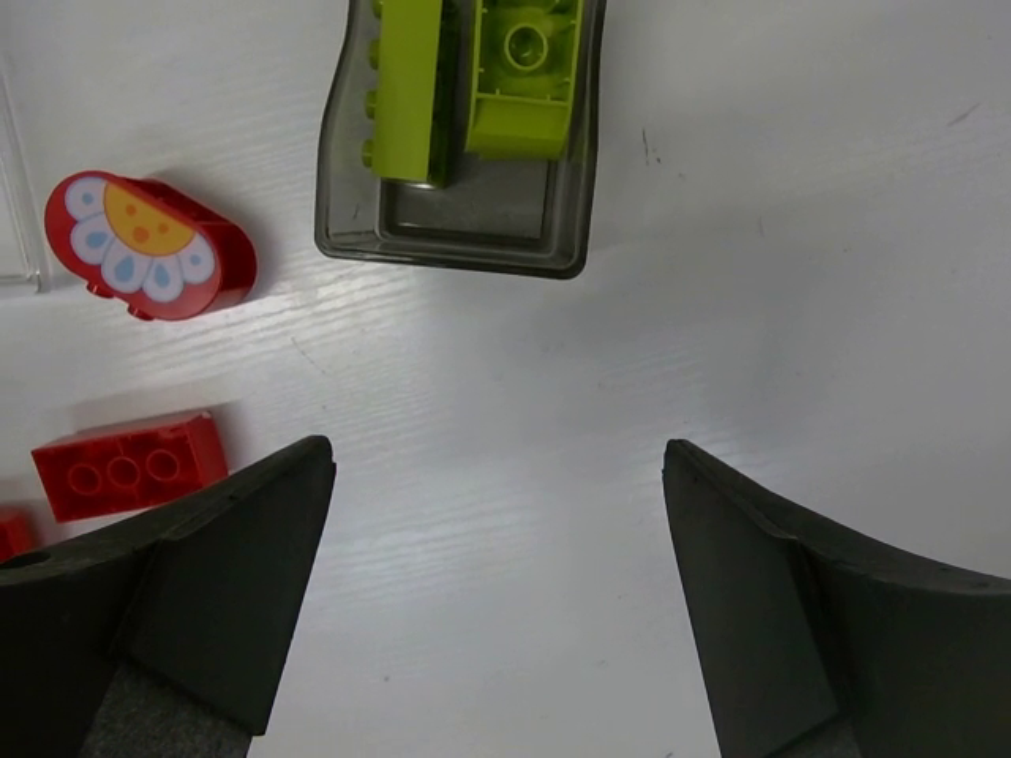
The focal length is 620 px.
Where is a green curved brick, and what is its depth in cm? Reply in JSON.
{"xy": [525, 38], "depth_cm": 19.0}
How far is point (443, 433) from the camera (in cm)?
26.1
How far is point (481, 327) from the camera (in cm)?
25.2
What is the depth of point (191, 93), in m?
0.231
